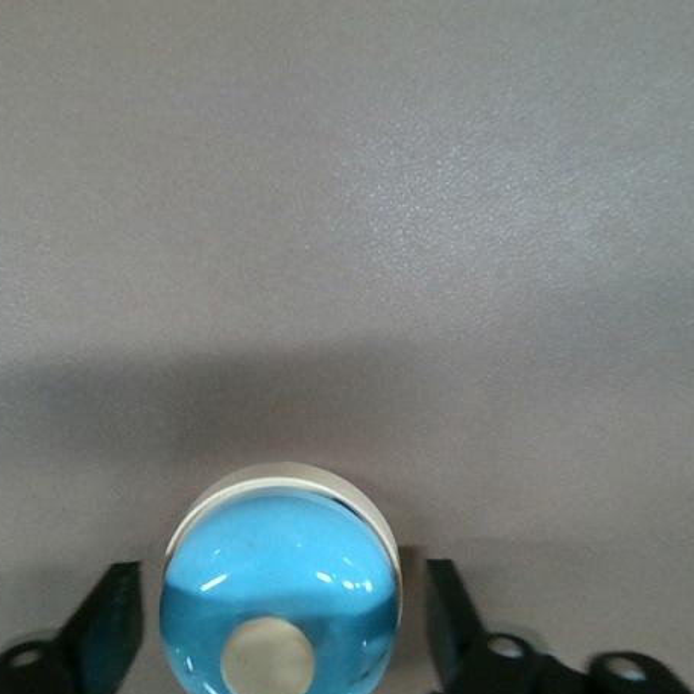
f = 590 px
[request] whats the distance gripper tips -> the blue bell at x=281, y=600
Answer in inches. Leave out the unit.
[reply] 1.7
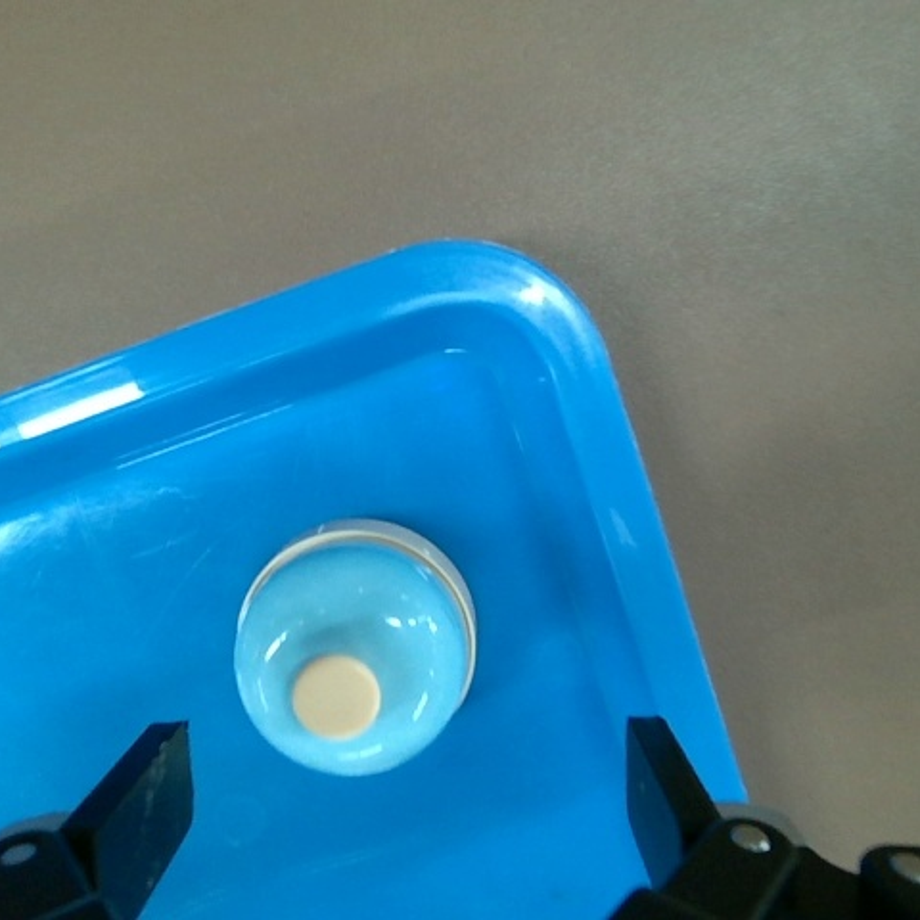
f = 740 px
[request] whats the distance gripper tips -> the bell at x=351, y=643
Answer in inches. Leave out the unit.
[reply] 0.9
